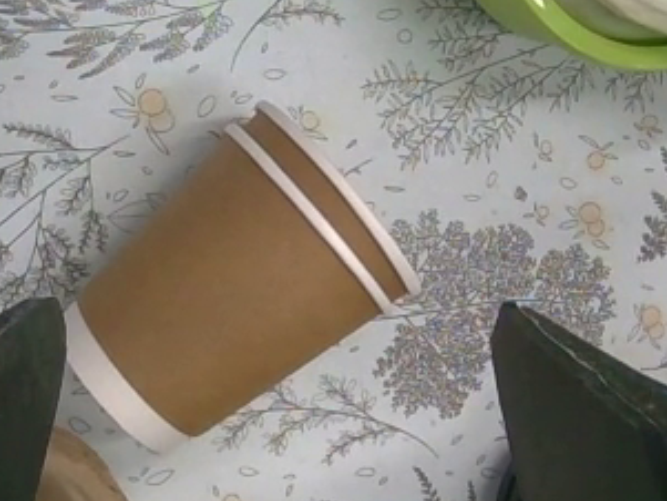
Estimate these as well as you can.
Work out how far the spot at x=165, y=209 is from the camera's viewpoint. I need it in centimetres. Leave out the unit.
29.7
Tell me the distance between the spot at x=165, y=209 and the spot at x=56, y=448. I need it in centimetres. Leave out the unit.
8.6
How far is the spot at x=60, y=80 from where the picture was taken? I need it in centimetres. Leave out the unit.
32.0
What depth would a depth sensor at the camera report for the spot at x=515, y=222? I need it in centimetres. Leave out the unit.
38.9
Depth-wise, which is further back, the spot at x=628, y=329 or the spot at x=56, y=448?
spot at x=628, y=329
